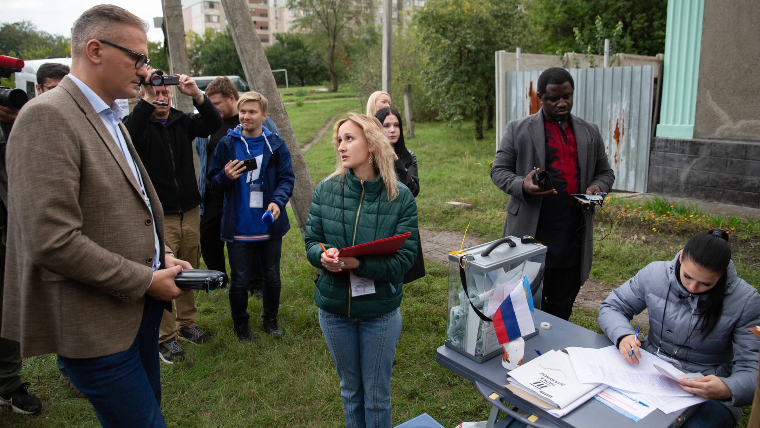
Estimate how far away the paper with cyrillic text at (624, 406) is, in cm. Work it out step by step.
Endpoints: (594, 397), (655, 408)
Physical size ≈ 24.3 cm
Size in the image = √((655 − 594)² + (408 − 397)²) = 62 px
Focal length ≈ 500 px
Distance from the camera = focal length × physical size / size in the image = 500 × 24.3 / 62 = 196.0 cm
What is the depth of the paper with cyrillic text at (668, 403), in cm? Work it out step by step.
Endpoints: (640, 397), (707, 400)
Physical size ≈ 26.3 cm
Size in the image = √((707 − 640)² + (400 − 397)²) = 67 px
Distance from the camera = focal length × physical size / size in the image = 500 × 26.3 / 67 = 196.3 cm
